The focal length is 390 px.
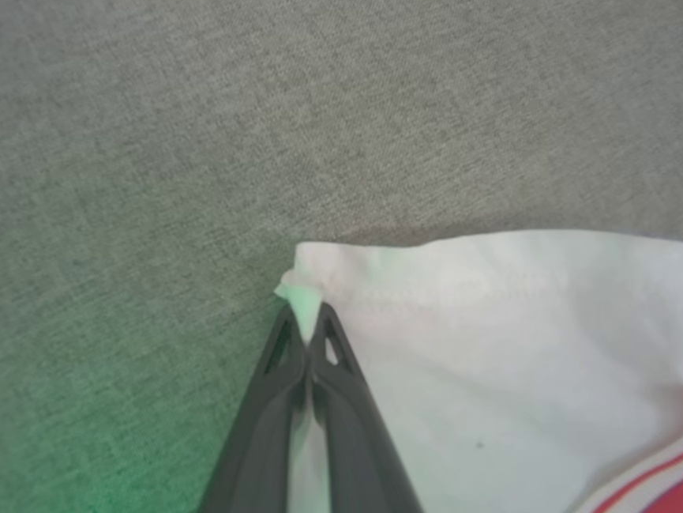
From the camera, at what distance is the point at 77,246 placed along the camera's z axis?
91 millimetres

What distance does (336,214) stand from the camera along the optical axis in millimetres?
109

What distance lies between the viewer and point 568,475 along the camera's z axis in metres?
0.12

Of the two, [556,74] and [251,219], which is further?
[556,74]

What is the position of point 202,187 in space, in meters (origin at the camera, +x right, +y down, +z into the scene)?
(-0.037, -0.018, 0.101)

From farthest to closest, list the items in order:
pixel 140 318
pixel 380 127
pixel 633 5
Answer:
1. pixel 633 5
2. pixel 380 127
3. pixel 140 318

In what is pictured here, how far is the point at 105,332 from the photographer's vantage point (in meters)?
0.09

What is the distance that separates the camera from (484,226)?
0.12m

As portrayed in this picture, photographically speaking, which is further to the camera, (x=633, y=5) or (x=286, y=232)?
(x=633, y=5)

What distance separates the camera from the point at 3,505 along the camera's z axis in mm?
81

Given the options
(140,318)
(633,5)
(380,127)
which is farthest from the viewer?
(633,5)

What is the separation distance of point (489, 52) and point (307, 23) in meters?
0.06

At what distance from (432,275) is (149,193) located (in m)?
0.08

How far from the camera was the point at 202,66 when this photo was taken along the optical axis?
106mm

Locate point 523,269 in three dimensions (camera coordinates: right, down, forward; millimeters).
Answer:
(53, 4, 117)

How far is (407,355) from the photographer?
0.358 feet

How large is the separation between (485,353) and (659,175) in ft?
0.32

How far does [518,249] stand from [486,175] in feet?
0.08

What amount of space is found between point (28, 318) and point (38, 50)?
0.07 m

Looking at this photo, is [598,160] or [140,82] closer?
[140,82]

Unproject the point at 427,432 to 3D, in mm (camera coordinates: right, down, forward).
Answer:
(23, 48, 107)

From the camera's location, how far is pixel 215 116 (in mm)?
104

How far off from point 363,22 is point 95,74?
0.08 m
